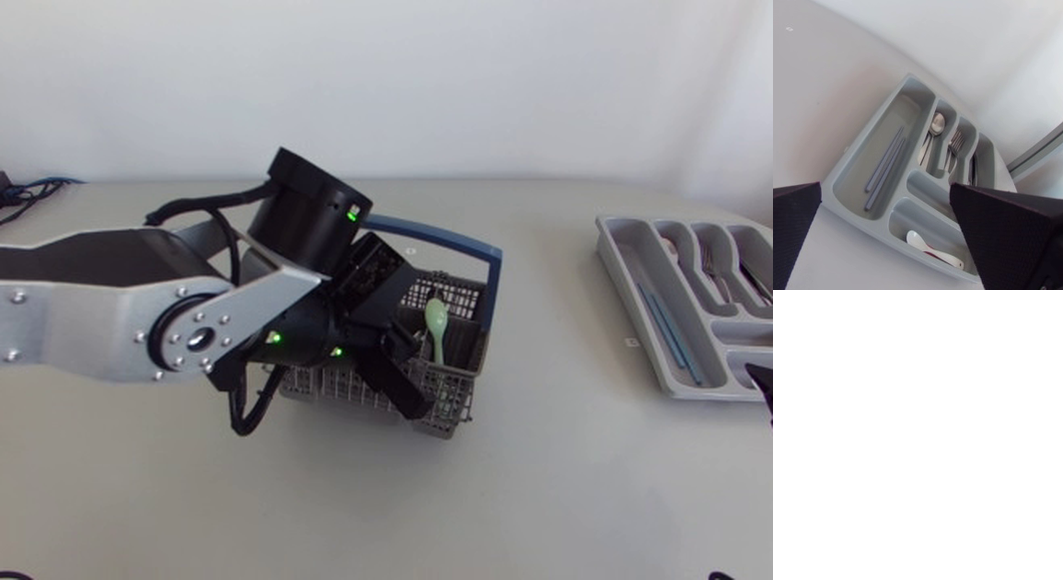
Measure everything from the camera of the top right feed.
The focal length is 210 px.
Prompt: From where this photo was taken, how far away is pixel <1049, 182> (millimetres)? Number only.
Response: 954

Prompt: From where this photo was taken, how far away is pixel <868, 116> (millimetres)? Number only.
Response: 382

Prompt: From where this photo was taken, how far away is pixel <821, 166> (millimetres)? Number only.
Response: 267

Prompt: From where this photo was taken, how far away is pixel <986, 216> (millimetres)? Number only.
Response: 72

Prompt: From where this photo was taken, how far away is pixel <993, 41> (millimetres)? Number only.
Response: 612

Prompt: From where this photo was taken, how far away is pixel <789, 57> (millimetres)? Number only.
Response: 342

